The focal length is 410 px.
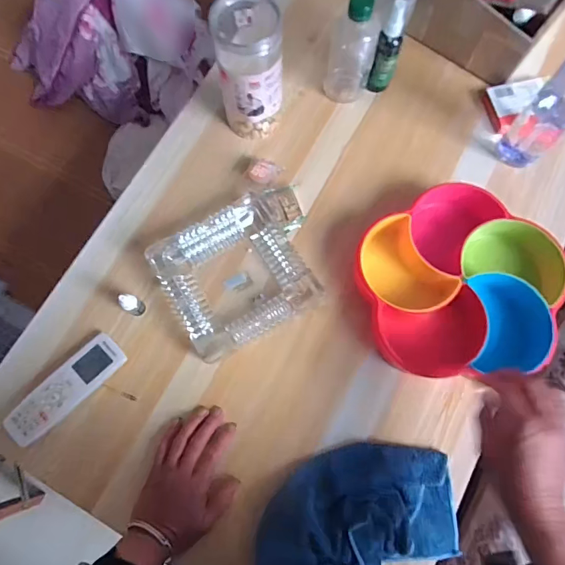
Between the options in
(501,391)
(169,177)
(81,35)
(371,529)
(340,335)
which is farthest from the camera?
(81,35)

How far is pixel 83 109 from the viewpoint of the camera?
1074mm

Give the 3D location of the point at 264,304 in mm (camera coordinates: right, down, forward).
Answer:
(-24, 30, 552)

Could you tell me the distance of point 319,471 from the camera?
18.90 inches

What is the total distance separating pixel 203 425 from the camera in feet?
1.633

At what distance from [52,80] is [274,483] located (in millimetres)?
1077

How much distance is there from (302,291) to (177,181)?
251 millimetres

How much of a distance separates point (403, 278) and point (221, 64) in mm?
363

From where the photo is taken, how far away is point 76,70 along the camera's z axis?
3.342ft

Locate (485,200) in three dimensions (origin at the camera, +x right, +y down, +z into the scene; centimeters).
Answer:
(26.6, -10.7, 54.4)

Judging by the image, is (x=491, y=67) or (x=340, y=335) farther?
(x=491, y=67)

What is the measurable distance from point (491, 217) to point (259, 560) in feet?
1.705

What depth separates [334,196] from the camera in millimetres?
607

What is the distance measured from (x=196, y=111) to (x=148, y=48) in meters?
0.452

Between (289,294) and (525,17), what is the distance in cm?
52.0

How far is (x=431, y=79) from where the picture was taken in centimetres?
67.3

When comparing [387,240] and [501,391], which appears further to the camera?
[387,240]

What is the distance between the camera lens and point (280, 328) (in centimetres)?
53.7

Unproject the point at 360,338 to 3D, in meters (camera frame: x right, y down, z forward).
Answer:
(0.105, 0.076, 0.545)

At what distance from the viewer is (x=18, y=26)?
3.956ft

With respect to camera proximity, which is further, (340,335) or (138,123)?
(138,123)

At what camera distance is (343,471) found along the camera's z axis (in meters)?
0.481

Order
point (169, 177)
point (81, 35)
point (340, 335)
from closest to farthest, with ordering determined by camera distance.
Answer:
point (340, 335) → point (169, 177) → point (81, 35)
